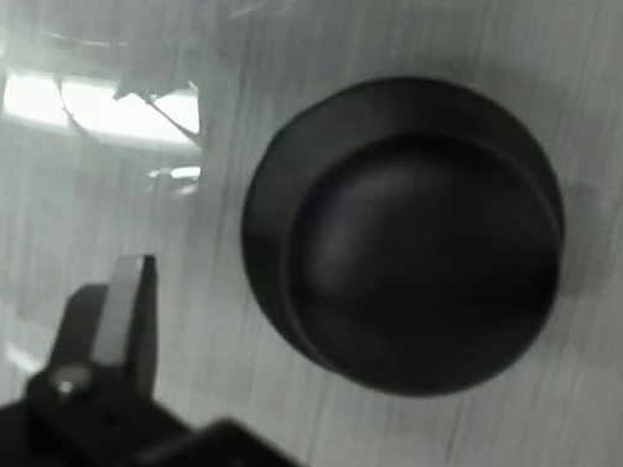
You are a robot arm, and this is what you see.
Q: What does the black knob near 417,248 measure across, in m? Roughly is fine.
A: 0.06
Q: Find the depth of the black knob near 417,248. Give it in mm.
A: 156
